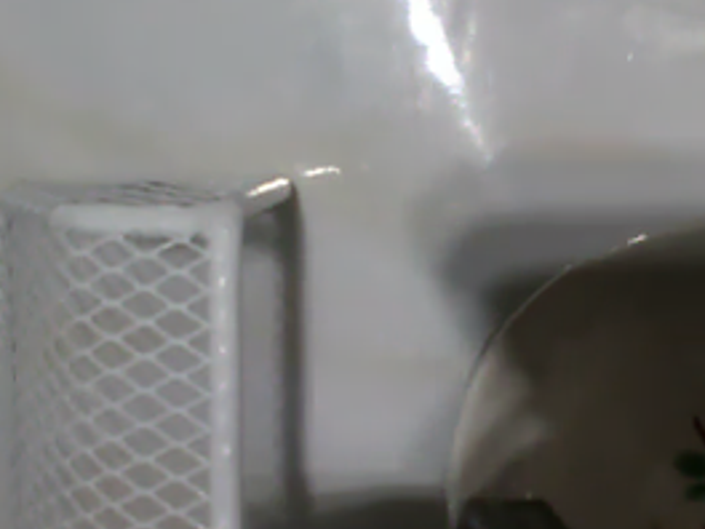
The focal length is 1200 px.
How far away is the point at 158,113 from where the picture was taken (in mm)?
232

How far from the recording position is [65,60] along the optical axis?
23.3 cm

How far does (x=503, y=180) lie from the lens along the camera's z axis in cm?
22.8

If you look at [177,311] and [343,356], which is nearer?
[177,311]

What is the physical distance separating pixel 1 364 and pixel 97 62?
6.2cm

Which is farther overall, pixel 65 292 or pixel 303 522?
pixel 303 522

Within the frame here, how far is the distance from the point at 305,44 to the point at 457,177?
3.8 centimetres

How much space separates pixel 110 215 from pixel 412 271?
0.246 ft

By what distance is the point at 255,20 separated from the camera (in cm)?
22.9

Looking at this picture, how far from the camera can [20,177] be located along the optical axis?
23.7 cm

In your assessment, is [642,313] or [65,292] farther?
[642,313]

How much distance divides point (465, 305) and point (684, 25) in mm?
65

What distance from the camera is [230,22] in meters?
0.23

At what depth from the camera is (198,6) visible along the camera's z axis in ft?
0.75

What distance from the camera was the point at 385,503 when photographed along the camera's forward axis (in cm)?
23.6

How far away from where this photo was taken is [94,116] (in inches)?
9.20

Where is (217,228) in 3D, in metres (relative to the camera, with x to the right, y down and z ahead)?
(-0.019, -0.005, 0.169)

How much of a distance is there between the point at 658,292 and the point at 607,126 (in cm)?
3.2

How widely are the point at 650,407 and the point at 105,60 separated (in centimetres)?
12.2

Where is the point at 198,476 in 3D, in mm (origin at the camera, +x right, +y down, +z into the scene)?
(-22, 30, 171)

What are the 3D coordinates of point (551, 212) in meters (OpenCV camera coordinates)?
(0.037, -0.010, 0.227)
